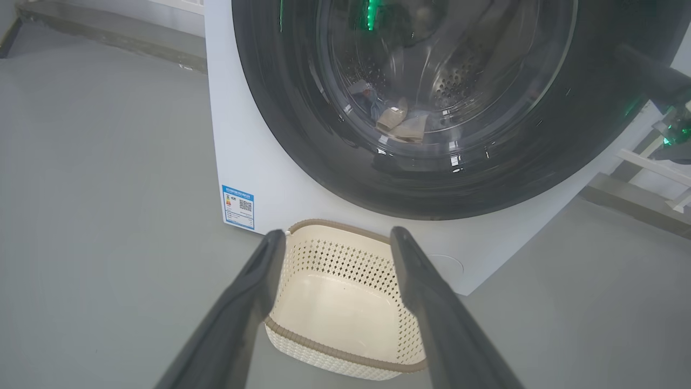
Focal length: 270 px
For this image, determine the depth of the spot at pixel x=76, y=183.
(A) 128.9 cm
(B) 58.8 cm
B
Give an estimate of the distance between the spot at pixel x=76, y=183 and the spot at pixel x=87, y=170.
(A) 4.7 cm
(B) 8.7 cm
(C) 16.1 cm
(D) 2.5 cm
A
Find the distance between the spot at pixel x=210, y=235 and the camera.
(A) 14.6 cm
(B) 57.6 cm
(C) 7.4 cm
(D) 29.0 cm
B
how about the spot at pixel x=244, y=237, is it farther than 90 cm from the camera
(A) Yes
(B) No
B
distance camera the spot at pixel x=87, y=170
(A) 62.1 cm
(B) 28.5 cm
A
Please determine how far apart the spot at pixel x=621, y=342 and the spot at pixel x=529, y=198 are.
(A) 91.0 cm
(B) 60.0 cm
B
